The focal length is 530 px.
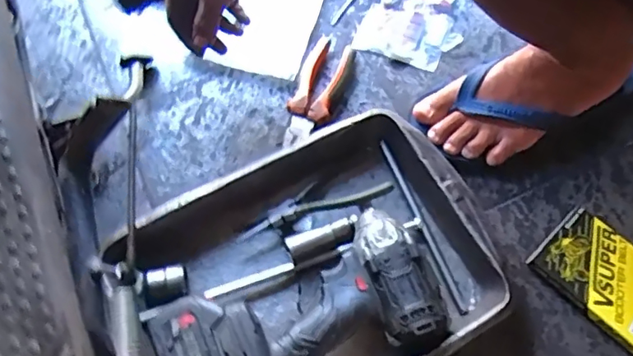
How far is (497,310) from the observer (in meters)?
0.471

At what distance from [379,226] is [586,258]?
0.676 ft

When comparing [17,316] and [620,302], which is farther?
[620,302]

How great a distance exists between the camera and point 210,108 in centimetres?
61.9

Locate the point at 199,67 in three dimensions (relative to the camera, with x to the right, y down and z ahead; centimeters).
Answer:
(-14.1, -13.3, 63.4)

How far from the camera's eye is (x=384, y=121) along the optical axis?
0.561 meters

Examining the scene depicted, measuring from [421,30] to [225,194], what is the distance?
1.038 feet

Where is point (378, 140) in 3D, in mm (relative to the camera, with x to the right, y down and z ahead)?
(67, -41, 571)

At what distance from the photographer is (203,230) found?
0.572 m

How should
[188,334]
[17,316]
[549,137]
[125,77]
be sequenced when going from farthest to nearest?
[125,77] → [549,137] → [188,334] → [17,316]

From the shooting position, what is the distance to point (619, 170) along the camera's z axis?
0.571 metres

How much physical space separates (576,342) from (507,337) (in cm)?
6.4

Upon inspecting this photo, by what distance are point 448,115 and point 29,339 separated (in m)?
0.466

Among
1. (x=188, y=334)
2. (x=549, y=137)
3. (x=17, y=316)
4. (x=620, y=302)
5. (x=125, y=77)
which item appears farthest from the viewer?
(x=125, y=77)

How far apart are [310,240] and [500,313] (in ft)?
0.616

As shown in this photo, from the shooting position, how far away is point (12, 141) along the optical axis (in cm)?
22.2

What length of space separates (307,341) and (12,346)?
288mm

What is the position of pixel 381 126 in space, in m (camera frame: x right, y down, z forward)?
(0.069, -0.055, 0.563)

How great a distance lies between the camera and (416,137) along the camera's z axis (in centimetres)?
54.4

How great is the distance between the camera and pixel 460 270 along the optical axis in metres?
0.527

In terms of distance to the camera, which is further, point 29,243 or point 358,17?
point 358,17

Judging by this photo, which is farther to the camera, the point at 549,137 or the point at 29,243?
the point at 549,137

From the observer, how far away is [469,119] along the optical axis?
0.565 m
